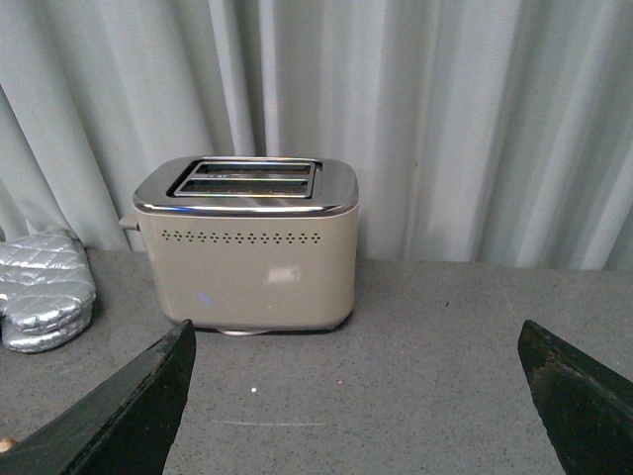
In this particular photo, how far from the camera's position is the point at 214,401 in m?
0.412

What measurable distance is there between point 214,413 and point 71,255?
372 millimetres

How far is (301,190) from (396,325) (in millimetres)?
217

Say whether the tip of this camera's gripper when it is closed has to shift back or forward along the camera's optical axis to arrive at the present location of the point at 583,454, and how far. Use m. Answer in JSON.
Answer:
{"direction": "back", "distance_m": 0.022}

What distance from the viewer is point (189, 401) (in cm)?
41.1

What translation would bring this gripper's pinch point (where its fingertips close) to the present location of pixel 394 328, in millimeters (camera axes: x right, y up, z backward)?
(91, -88, -406)

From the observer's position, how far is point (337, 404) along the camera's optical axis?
408 millimetres

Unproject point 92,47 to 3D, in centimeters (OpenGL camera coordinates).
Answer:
(-30.7, 26.5, -53.2)

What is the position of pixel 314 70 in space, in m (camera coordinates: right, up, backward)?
(-0.004, 0.240, -0.550)

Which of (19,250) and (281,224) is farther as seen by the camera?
(19,250)

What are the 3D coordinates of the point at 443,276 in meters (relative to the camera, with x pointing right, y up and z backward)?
(0.195, -0.053, -0.608)

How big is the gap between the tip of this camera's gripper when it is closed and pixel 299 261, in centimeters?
32.9

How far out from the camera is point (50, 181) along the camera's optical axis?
60.5 centimetres

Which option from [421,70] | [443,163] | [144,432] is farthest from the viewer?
[443,163]

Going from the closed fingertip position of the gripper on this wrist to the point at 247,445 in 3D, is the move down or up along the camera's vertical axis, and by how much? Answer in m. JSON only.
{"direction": "down", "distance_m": 0.169}

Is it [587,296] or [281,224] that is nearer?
[281,224]

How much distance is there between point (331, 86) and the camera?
561 millimetres

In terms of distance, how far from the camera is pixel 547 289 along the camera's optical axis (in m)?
0.581

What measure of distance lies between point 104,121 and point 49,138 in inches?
3.03

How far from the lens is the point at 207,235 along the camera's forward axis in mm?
414

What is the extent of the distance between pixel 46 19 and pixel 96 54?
64 mm

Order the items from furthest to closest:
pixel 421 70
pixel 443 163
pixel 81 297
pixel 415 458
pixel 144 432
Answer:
pixel 443 163
pixel 421 70
pixel 81 297
pixel 415 458
pixel 144 432

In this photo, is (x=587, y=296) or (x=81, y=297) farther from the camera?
(x=587, y=296)

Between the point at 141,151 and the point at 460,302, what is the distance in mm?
521

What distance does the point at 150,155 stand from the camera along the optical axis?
23.00 inches

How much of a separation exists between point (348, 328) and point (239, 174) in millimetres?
236

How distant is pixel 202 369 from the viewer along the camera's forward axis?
0.450 metres
